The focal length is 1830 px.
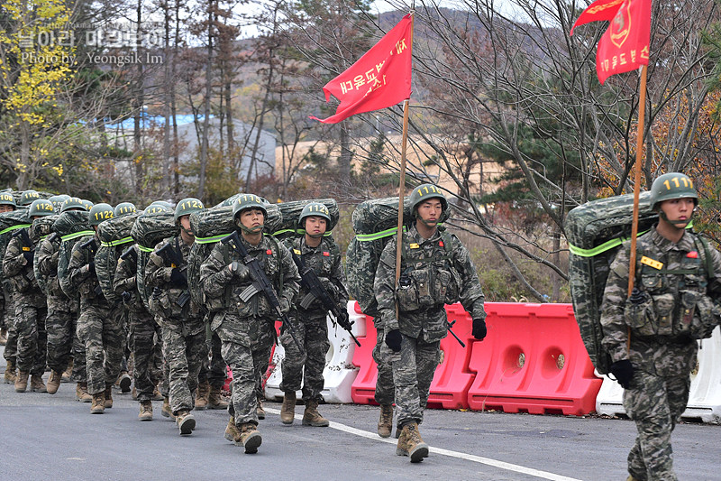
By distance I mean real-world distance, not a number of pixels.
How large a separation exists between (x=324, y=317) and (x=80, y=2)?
133 ft

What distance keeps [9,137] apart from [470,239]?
13.1m

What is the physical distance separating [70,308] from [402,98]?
8087 millimetres

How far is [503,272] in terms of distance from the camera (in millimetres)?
45722

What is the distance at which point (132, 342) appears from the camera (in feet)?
64.3

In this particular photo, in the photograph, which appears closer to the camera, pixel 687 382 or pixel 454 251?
pixel 687 382

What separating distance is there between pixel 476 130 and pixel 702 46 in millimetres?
5444

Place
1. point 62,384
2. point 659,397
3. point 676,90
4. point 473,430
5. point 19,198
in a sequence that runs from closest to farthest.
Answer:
point 659,397, point 473,430, point 676,90, point 62,384, point 19,198

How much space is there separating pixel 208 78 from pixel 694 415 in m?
62.2

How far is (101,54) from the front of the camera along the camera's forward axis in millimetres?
61185

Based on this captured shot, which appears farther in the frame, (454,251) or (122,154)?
(122,154)

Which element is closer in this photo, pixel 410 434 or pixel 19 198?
pixel 410 434

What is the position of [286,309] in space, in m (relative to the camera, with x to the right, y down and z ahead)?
(-0.66, 0.61, 16.28)

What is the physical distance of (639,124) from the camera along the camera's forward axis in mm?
12089

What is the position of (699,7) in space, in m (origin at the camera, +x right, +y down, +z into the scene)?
(3.86, -2.64, 20.76)

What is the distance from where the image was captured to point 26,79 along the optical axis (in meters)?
46.1

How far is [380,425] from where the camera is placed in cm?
1731

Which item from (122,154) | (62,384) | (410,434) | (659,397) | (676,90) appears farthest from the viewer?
(122,154)

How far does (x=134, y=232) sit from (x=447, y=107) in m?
6.90

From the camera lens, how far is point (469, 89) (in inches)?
902

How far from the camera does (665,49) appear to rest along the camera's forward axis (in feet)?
73.9

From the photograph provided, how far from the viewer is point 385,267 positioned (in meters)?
15.7

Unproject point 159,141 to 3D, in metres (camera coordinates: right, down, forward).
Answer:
(-8.02, -3.95, 72.74)
